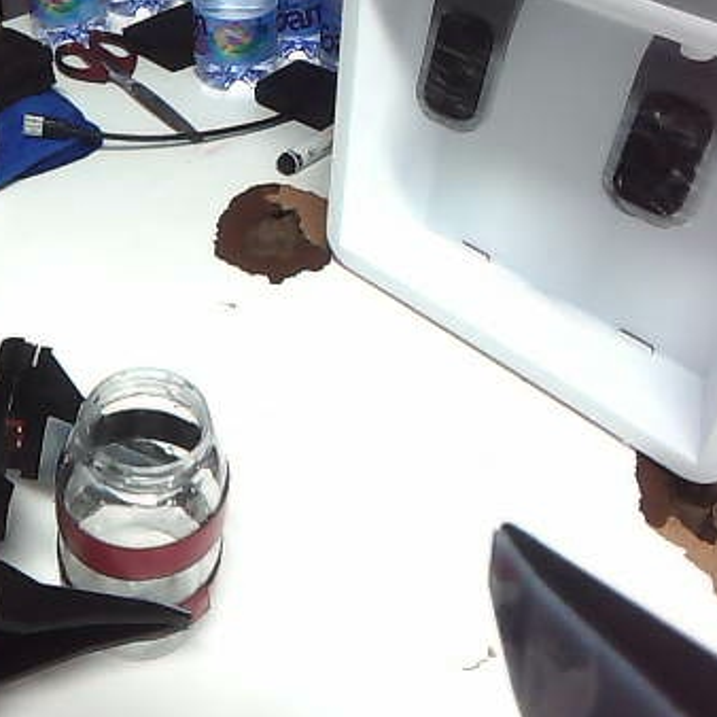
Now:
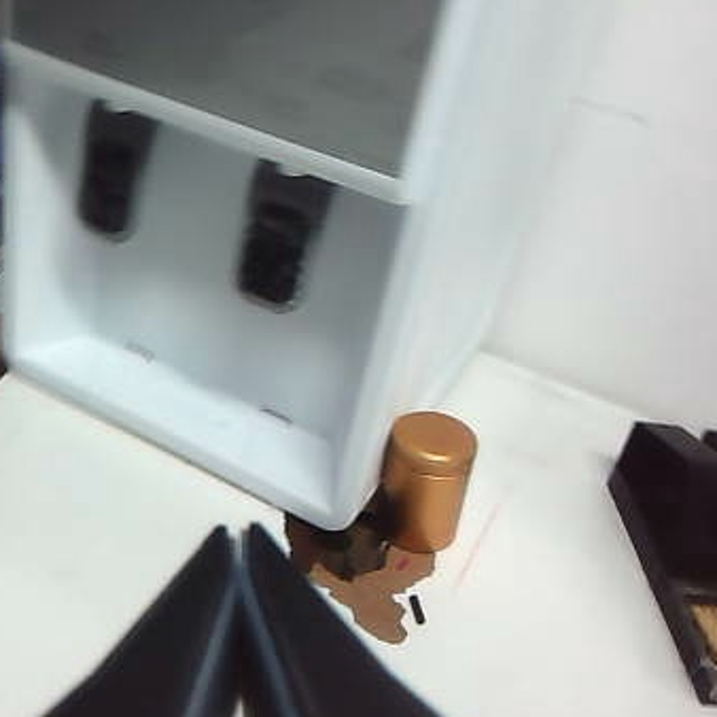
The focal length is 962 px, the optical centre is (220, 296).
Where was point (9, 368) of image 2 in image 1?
[333, 256]
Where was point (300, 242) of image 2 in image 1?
[699, 143]
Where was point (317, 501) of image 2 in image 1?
[679, 445]
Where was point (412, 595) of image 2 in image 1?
out of view
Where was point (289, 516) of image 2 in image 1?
[642, 457]
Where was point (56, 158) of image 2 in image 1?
[399, 31]
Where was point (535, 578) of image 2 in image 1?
out of view
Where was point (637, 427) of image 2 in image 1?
out of view
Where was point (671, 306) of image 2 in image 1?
out of view
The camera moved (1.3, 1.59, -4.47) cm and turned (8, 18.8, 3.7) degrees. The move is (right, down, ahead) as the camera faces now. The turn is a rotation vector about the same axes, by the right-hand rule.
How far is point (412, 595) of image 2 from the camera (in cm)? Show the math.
In image 1: out of view, so can't triangulate
Estimated depth: about 53.0 cm
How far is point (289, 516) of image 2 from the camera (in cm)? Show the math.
In image 1: (642, 457)
Lens distortion: small
With the camera's turn undone = (642, 457) rotated by (-8, -18.8, -3.7) degrees = (322, 564)
Shift in y = 564 - 516 = 48 px
Pixels from centre = 564 - 296 = 268 px
Depth = (focal length * move down - pixels from centre * move ahead) / shift = (962 * 1.59 - 268 * (-4.47)) / 48 = (1529.58 - (-1197.96)) / 48 = 2727.54 / 48 = 56.8 cm
